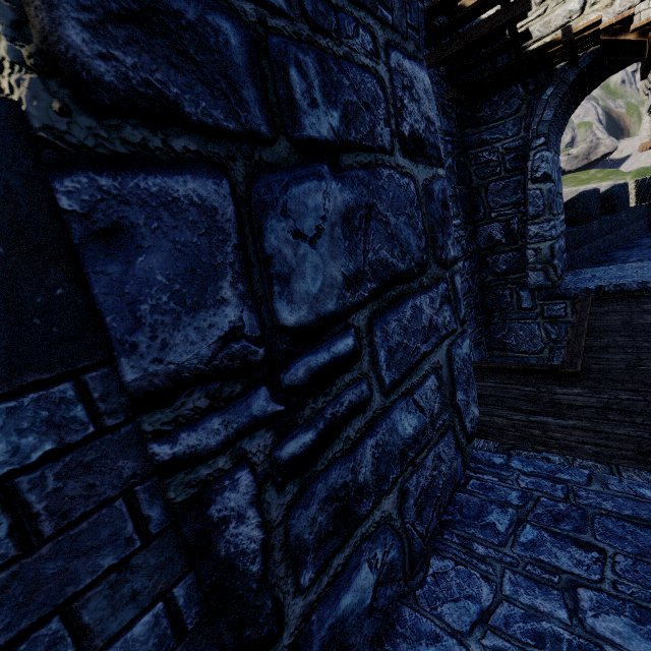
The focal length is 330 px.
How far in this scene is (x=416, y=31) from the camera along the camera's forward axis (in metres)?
1.95

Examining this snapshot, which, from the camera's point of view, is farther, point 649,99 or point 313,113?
point 649,99

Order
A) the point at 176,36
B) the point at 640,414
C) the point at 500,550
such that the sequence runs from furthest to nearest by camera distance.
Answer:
the point at 640,414 → the point at 500,550 → the point at 176,36

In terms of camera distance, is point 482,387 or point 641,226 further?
point 641,226

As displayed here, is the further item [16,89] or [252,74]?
[252,74]

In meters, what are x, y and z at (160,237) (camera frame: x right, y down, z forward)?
(-0.41, -0.22, 0.81)

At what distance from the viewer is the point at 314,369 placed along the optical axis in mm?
1203

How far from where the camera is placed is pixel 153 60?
809 millimetres

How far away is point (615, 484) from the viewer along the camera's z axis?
1.99 metres

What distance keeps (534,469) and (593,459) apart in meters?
0.39

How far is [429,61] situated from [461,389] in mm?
5811

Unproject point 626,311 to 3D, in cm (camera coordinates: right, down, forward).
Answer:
(433, -20, 469)

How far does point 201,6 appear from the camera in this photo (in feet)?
3.00

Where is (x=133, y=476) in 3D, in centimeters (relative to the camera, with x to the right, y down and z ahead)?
(-46, 36, 78)

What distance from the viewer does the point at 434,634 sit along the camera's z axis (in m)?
1.45

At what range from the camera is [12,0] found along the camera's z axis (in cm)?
63

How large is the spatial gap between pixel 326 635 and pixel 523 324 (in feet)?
26.1

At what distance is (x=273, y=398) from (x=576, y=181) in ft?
275

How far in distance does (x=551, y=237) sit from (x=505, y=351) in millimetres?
2805

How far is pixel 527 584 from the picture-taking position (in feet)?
5.12

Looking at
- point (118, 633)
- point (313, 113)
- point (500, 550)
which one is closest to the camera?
point (118, 633)

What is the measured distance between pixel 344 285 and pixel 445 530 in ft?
5.37

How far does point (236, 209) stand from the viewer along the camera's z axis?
975 millimetres
